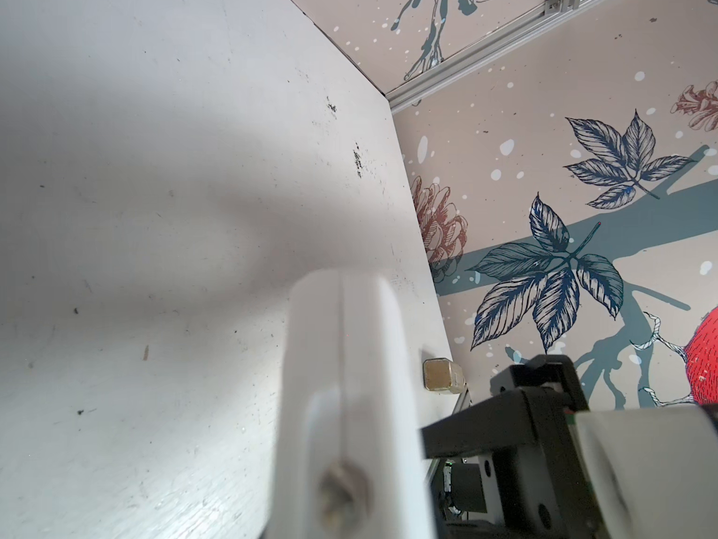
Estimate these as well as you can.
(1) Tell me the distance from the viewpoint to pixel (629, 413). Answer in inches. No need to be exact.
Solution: about 3 in
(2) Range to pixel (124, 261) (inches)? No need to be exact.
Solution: about 8 in
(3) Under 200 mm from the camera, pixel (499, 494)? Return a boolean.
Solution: true
